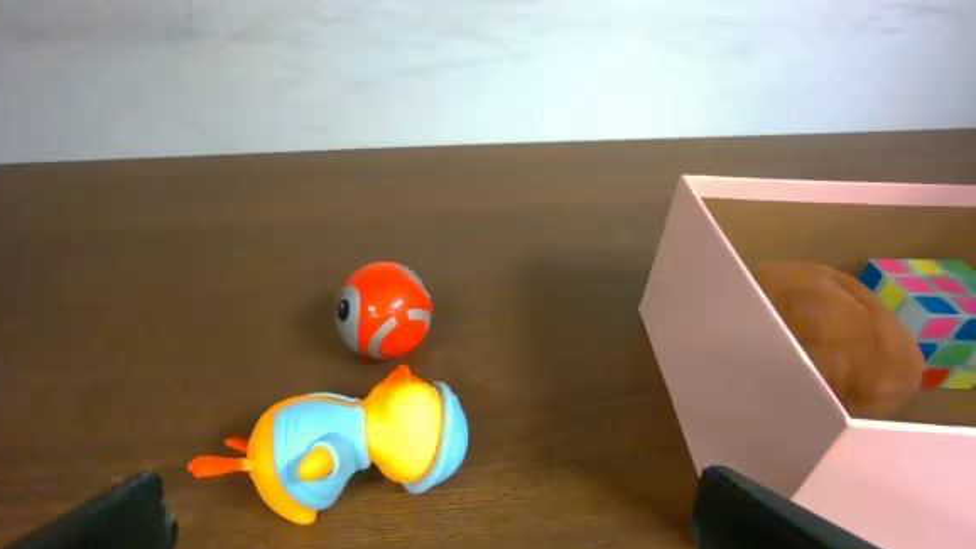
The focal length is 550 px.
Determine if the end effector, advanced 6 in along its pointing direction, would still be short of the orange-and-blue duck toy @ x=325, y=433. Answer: no
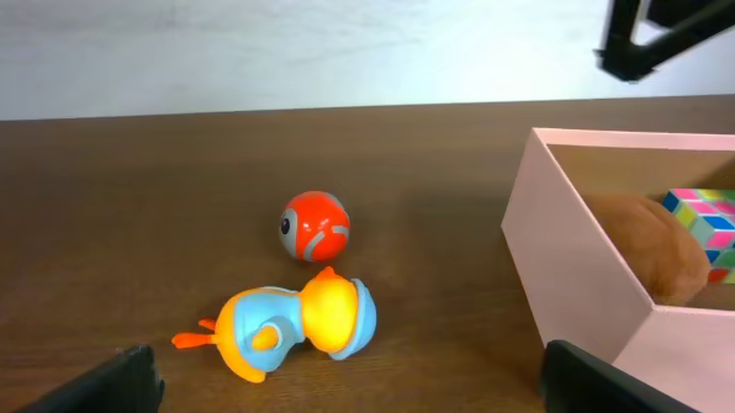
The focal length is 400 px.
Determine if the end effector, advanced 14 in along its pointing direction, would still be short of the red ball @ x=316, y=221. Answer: no
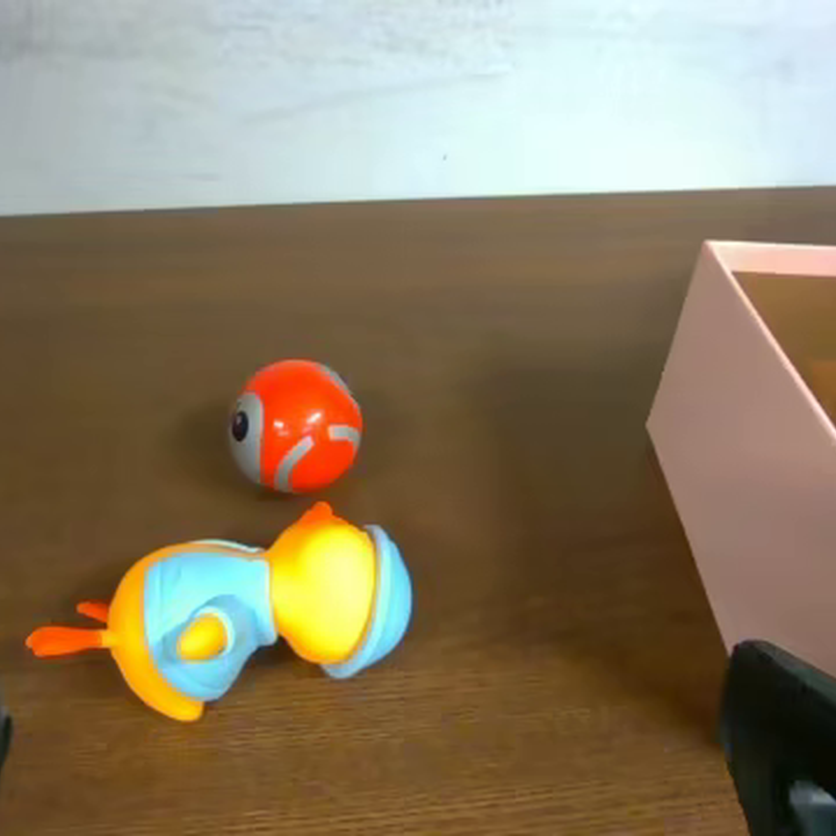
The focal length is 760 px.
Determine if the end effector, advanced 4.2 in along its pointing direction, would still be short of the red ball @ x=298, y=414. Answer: yes
